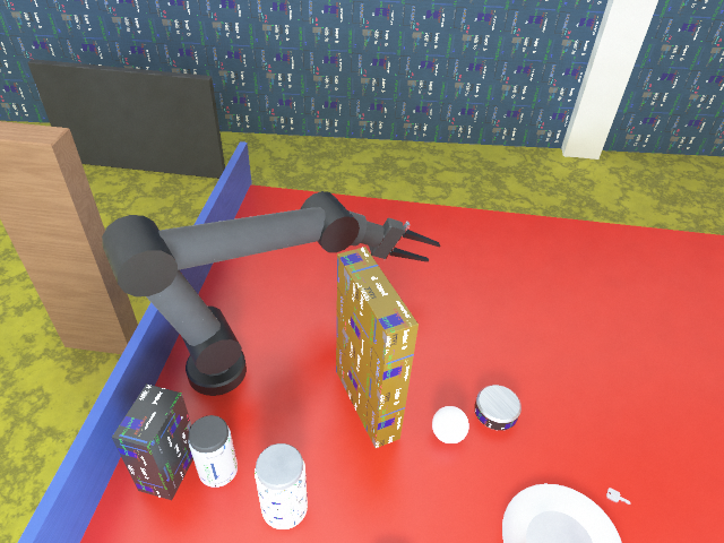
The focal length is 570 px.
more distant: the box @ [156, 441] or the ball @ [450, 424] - the ball
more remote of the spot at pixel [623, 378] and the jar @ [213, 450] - the spot at pixel [623, 378]
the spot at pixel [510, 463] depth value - 103 cm
